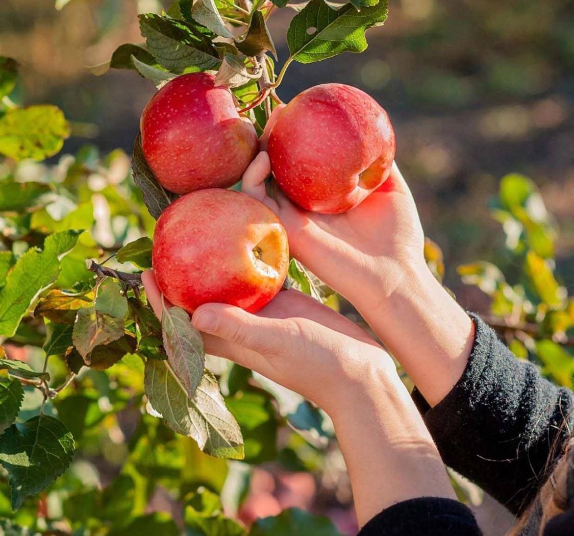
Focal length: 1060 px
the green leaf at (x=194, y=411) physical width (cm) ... 3.7
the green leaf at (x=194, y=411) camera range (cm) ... 61.7
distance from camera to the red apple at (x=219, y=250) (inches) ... 23.9
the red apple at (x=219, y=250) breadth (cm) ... 7.7
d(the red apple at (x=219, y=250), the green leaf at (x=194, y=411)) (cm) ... 9.4
